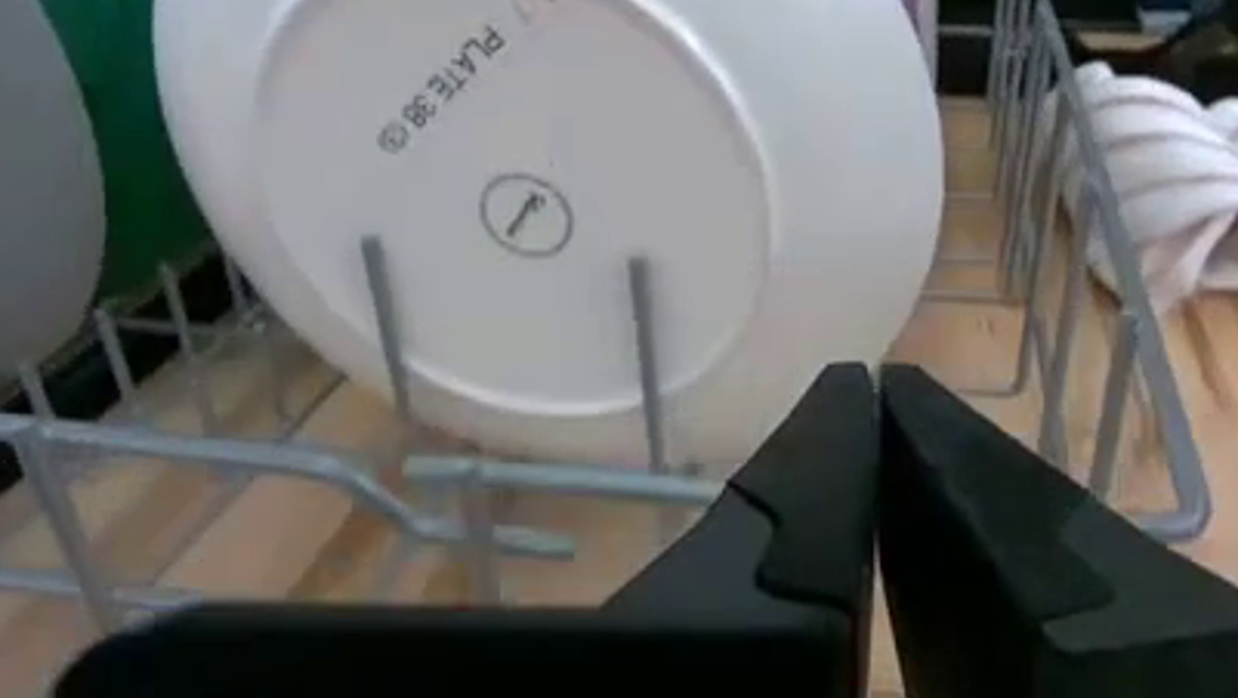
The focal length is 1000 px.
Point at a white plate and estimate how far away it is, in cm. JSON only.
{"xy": [547, 137], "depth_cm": 26.4}
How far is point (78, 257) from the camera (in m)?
0.347
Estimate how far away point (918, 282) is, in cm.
29.0
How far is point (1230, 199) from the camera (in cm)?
46.1
